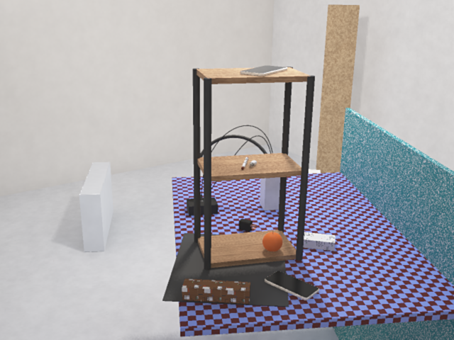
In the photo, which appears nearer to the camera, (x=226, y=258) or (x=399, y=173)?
(x=226, y=258)

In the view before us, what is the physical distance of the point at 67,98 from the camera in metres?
4.272

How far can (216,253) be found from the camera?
62.79 inches

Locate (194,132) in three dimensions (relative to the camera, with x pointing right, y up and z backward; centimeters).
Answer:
(-10.2, 11.5, -157.9)

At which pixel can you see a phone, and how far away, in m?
(292, 285), 1.440 m

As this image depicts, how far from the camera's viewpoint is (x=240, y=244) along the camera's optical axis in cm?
165.6

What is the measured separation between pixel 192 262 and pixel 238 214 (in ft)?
1.326

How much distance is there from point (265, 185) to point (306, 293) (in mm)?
601

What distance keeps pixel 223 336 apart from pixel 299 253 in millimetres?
1103

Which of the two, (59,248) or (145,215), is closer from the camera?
(59,248)

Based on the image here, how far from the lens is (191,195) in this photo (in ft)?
6.892

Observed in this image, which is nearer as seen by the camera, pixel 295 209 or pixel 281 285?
pixel 281 285

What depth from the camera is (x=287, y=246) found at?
165.0cm

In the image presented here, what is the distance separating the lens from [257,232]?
5.711 ft

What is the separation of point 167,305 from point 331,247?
1362 millimetres

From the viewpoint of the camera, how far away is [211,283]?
4.543ft

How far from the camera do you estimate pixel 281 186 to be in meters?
1.706

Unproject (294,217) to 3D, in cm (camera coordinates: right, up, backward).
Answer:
(25.1, -17.9, -190.7)
